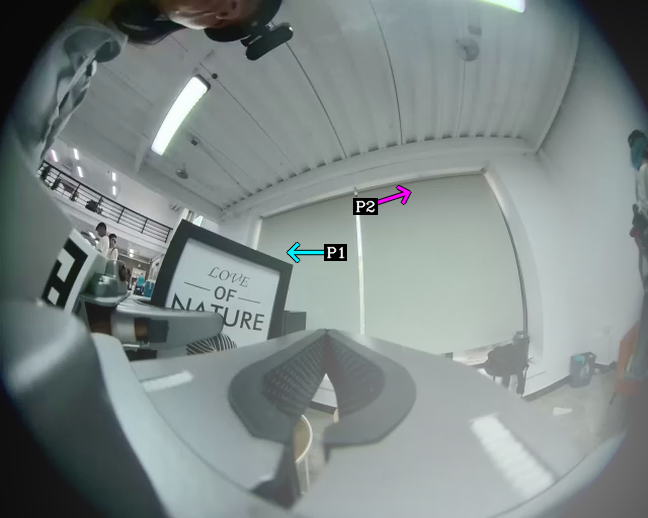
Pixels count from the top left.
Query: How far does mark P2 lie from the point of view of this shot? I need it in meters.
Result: 1.64
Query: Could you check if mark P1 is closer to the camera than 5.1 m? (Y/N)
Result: Y.
